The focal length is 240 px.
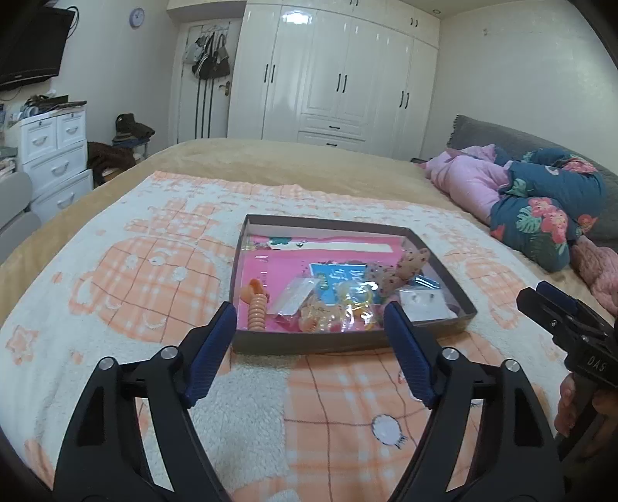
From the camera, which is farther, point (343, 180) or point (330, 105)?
point (330, 105)

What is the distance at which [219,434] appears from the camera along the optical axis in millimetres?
127

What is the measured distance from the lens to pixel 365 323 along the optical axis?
247 millimetres

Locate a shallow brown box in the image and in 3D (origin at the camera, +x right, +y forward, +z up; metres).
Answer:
(309, 342), at (0.001, 0.202, -0.086)

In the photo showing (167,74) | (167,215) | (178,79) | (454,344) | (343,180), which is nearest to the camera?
(454,344)

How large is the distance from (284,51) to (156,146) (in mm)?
1897

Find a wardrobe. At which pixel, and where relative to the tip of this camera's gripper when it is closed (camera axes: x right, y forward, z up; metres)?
[328, 77], offset (0.218, 1.968, 1.851)

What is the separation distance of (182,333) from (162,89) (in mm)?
3235

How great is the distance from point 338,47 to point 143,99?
86.33 inches

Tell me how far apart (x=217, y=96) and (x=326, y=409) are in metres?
3.230

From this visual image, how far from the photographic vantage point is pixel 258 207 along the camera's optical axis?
47.8cm

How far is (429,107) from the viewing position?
2.318 m

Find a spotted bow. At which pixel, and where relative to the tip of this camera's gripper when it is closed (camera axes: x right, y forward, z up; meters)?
(402, 268), offset (0.116, 0.147, 0.007)

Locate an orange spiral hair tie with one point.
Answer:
[257, 311]

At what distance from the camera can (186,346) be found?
0.232 feet

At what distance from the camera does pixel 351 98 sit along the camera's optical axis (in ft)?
7.351

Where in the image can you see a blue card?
(340, 276)

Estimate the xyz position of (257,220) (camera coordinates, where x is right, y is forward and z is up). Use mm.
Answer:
(-82, 373, 41)

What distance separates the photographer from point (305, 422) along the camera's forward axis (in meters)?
0.150

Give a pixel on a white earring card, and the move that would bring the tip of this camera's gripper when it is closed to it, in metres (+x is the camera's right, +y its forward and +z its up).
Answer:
[423, 305], offset (0.132, 0.114, -0.033)

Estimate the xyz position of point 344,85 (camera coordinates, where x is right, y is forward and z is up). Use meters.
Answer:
(0.390, 2.156, 1.762)

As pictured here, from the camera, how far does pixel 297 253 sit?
1.177ft

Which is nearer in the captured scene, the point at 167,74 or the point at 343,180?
the point at 343,180
